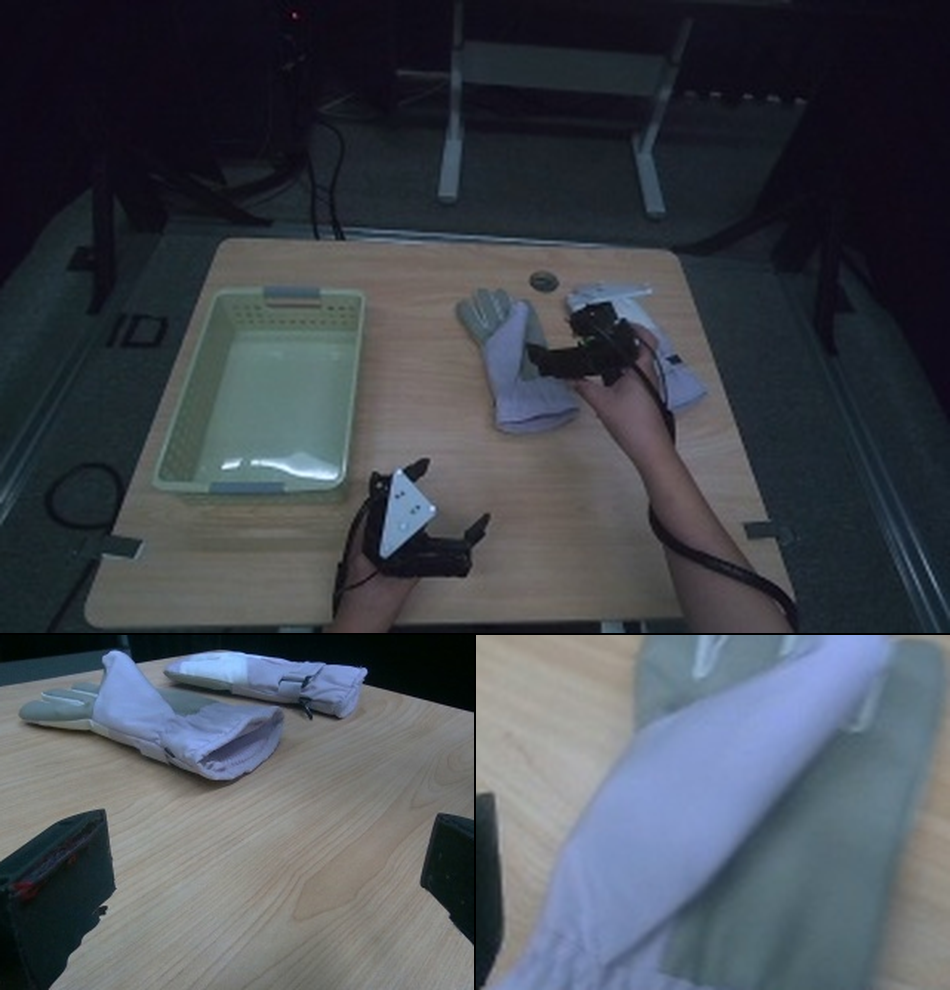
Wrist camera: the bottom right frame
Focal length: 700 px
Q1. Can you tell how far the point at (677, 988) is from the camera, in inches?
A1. Close to 7.6 inches.

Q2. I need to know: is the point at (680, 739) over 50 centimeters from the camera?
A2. no

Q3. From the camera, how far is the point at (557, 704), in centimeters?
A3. It's about 27.6 centimeters away.

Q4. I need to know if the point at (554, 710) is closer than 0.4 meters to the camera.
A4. yes

